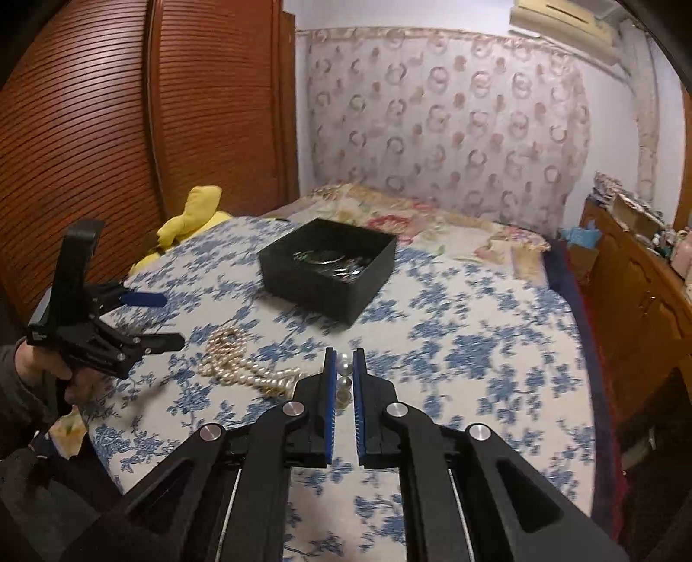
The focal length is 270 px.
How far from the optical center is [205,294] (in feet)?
1.085

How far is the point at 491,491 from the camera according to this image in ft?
0.130

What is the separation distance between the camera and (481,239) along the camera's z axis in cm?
110.0

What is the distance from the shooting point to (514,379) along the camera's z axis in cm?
21.7

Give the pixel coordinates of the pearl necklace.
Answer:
(242,363)

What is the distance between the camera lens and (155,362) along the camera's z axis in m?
0.232

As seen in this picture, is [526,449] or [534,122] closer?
[526,449]

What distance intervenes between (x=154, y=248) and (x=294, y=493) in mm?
703

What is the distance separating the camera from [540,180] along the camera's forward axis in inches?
57.54

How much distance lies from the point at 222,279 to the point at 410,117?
6.517 feet

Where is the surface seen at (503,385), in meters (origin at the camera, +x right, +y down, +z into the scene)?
(0.153, 0.091, 0.213)

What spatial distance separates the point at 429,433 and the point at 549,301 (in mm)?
378

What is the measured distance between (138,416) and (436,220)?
1349mm

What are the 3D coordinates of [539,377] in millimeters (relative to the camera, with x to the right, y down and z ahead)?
(204, 90, 213)

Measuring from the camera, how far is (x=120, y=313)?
293 millimetres

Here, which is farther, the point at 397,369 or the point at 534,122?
the point at 534,122

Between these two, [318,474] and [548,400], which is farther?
[548,400]

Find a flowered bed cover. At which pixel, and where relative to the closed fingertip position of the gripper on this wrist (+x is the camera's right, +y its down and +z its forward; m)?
[432, 225], offset (0.420, -0.351, 1.071)

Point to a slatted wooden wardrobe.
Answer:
[108,129]

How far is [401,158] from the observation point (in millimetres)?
1912
